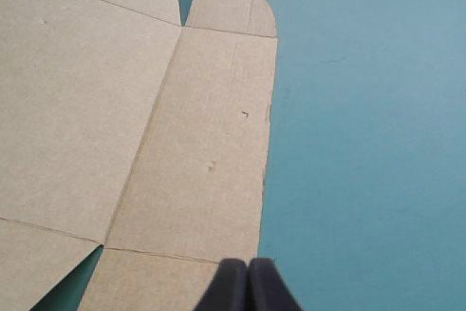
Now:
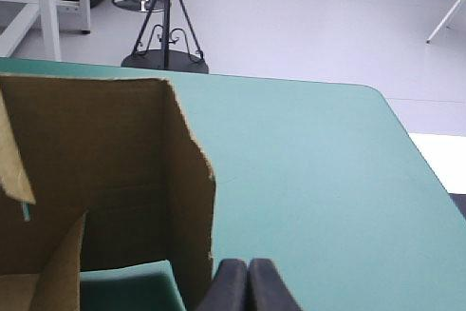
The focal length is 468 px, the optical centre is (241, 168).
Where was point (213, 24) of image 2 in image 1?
out of view
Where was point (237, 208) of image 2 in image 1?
[344, 89]
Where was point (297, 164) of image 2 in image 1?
[417, 47]
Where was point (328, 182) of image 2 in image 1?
[454, 71]
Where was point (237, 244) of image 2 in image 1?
[342, 127]
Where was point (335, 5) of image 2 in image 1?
out of view
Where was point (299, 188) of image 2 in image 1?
[418, 75]
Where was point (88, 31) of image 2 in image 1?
out of view
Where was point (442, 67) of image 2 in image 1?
out of view
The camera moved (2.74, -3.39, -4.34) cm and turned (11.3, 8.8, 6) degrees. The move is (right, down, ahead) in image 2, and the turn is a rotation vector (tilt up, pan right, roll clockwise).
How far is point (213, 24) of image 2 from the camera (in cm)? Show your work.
Same point in image 1: out of view, so can't triangulate
Depth by eye ~ 320.8 cm
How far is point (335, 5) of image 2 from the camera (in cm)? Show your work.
Same point in image 1: out of view, so can't triangulate
Depth by eye ~ 383.5 cm
